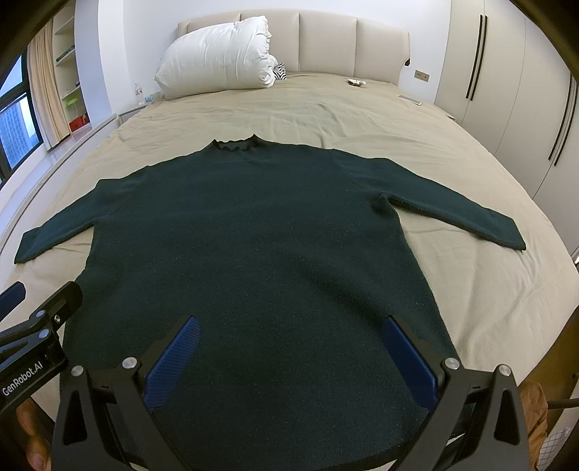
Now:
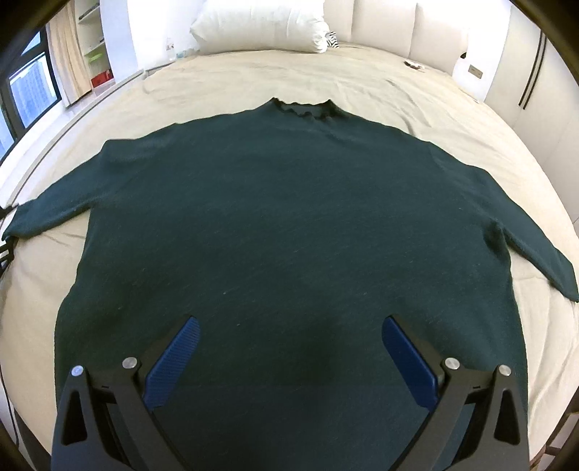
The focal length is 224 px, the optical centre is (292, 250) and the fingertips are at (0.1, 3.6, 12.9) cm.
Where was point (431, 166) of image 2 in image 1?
[329, 166]
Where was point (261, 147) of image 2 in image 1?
[201, 177]
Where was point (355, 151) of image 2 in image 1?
[264, 169]
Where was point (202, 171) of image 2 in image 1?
[165, 196]
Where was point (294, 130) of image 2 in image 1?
[225, 163]
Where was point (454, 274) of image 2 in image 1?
[330, 232]
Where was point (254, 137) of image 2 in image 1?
[198, 171]
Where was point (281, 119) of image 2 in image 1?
[218, 155]
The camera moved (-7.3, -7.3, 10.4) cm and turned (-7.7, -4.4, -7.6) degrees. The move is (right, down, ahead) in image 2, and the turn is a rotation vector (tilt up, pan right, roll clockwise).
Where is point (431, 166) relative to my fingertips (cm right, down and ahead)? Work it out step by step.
Same point in image 1: (329, 166)
Lens distortion: too large to triangulate
Depth ≈ 23.6 cm
Right of the camera ≈ 18.2 cm
Down from the camera ≈ -11.0 cm
From the fingertips = (right, down, depth) - fingertips = (18.2, -11.0, 23.6) - (0.1, 3.6, 12.9) = (18.1, -14.6, 10.7) cm
Between the fingers? no
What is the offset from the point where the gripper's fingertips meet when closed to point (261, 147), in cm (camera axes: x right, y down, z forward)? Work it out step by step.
Same point in image 1: (201, 177)
Lens distortion: too large to triangulate
Depth ≈ 23.2 cm
Right of the camera ≈ -3.6 cm
Down from the camera ≈ -11.6 cm
From the fingertips = (right, down, depth) - fingertips = (-3.6, -11.6, 23.2) - (0.1, 3.6, 12.9) = (-3.7, -15.2, 10.3) cm
Between the fingers? no
